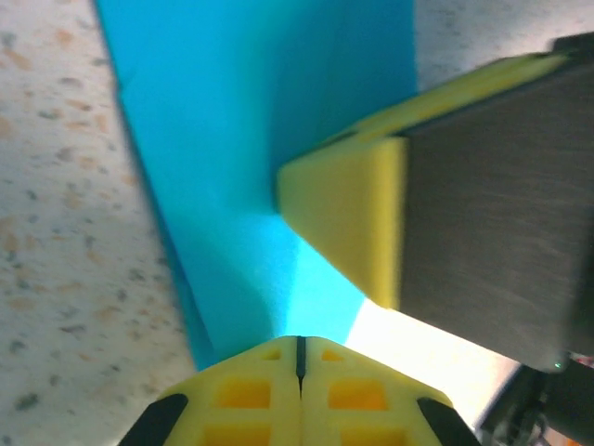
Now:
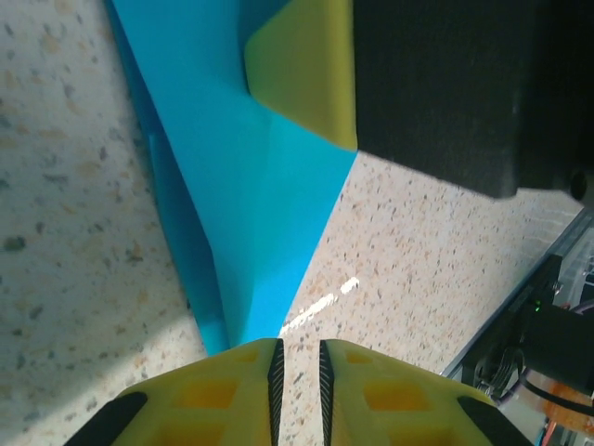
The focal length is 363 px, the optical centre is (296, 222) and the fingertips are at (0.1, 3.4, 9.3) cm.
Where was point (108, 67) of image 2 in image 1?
[131, 210]
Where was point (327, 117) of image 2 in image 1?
[364, 273]
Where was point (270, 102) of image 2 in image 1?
[296, 228]
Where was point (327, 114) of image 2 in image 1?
[364, 271]
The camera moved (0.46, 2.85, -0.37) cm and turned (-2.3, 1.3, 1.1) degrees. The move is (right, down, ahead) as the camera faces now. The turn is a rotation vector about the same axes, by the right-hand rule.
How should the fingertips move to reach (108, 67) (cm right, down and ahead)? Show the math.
In image 1: (131, 210)
Lens distortion: small
Without the rotation = (131, 210) rotated by (2.3, -1.3, -1.1) degrees = (120, 198)
Shift in y = 198 - 67 = 131 px
Pixels from centre = 198 - 222 = -24 px
Depth = (focal length × move down - pixels from centre × move ahead) / shift = (363 × 2.85 - (-24) × (-0.37)) / 131 = (1034.55 - 8.88) / 131 = 1025.67 / 131 = 7.8 cm
Right of the camera = (x - centre x) × depth / focal length = (108 - 296) × 7.8 / 363 = -4.0 cm
Down from the camera = (y - centre y) × depth / focal length = (67 - 222) × 7.8 / 363 = -3.3 cm
From the fingertips = (right, down, depth) - fingertips = (-4.0, -3.3, 7.8) - (0.1, 3.4, 9.3) = (-4.1, -6.7, -1.5) cm
Between the fingers? no
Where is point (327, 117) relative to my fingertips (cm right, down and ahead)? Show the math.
In image 1: (364, 273)
Lens distortion: small
Without the rotation = (364, 273) rotated by (2.3, -1.3, -1.1) degrees = (356, 257)
Shift in y = 257 - 117 = 140 px
Pixels from centre = 257 - 222 = 35 px
Depth = (focal length × move down - pixels from centre × move ahead) / shift = (363 × 2.85 - 35 × (-0.37)) / 140 = (1034.55 - (-12.95)) / 140 = 1047.5 / 140 = 7.5 cm
Right of the camera = (x - centre x) × depth / focal length = (327 - 296) × 7.5 / 363 = 0.6 cm
Down from the camera = (y - centre y) × depth / focal length = (117 - 222) × 7.5 / 363 = -2.2 cm
From the fingertips = (right, down, depth) - fingertips = (0.6, -2.2, 7.5) - (0.1, 3.4, 9.3) = (0.5, -5.6, -1.8) cm
Between the fingers? no
